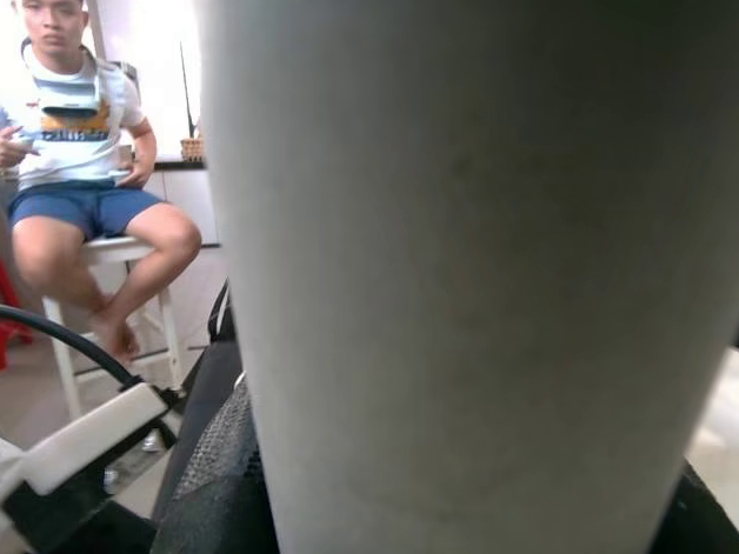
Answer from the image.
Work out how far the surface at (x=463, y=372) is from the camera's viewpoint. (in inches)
It's 1.9 inches away.
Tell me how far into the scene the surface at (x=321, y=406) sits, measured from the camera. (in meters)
0.055 meters from the camera.
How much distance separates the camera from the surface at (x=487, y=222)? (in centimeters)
The depth is 4.3 centimeters.
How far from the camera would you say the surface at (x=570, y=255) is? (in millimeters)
44 millimeters.
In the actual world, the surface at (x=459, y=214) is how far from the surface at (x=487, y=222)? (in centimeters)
It comes to 0.3 centimeters.
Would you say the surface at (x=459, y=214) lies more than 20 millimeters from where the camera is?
Yep.
